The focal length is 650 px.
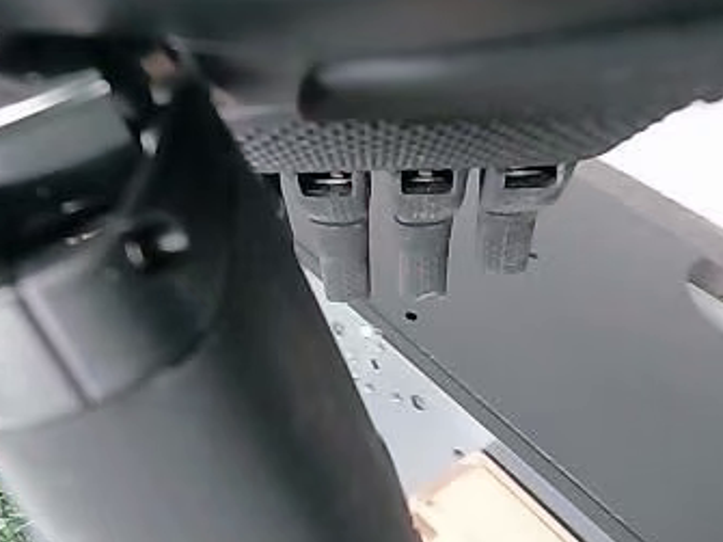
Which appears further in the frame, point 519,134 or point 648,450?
point 648,450

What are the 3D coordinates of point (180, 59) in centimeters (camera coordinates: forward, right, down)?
(5.5, -1.5, -1.7)

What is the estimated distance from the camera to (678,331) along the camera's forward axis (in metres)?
0.556

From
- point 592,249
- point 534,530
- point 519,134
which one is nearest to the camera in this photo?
point 519,134

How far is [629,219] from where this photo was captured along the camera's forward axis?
689 millimetres

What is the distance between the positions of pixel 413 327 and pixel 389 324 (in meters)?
0.019

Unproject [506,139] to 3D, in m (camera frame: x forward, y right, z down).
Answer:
(0.074, 0.016, -0.014)

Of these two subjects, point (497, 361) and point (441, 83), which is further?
point (497, 361)

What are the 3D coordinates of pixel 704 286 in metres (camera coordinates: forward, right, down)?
(0.616, 0.319, 0.015)

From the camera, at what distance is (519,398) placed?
46.7 cm

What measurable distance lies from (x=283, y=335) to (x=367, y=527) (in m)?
0.026

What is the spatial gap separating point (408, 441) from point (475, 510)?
0.064 m

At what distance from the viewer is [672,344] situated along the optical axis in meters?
0.538

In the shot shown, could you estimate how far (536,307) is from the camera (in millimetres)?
554

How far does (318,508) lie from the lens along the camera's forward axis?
6.3cm

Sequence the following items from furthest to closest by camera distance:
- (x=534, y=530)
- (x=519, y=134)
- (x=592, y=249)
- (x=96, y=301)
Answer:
1. (x=592, y=249)
2. (x=534, y=530)
3. (x=519, y=134)
4. (x=96, y=301)

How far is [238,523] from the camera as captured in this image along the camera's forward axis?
0.058 metres

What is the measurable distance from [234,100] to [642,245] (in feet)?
2.162

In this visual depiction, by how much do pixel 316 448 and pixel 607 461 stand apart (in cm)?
41.9

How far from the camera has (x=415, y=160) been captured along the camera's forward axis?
8.3cm

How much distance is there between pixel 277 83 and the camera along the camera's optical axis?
6.0cm

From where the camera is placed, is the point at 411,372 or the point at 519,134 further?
the point at 411,372

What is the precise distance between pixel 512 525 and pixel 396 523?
34.8 centimetres
